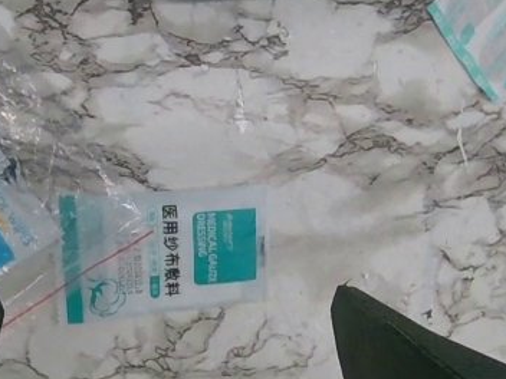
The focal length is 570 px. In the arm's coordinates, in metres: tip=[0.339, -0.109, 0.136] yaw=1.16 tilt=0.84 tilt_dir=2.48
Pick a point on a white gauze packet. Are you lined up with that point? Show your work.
White gauze packet: pixel (167, 253)
Spot straight below the gripper: (109, 252)
Error right in the picture ≈ 0.028 m
Error up in the picture ≈ -0.001 m
Picture right, in the arm's axes = (cos(yaw), sin(yaw)) = (cos(1.16), sin(1.16)) = (0.399, 0.917)
Picture up, in the arm's axes = (-sin(yaw), cos(yaw)) = (-0.917, 0.399)
Move = error right * picture right + error up * picture up = 0.028 * (0.399, 0.917) + (-0.001) * (-0.917, 0.399) = (0.012, 0.025) m
New position = tip + move = (0.339, -0.109) + (0.012, 0.025) = (0.351, -0.084) m
Length of the move = sqrt(0.012^2 + 0.025^2) = 0.028 m
Lined up (within 0.02 m)? 0.028 >= 0.02, so no
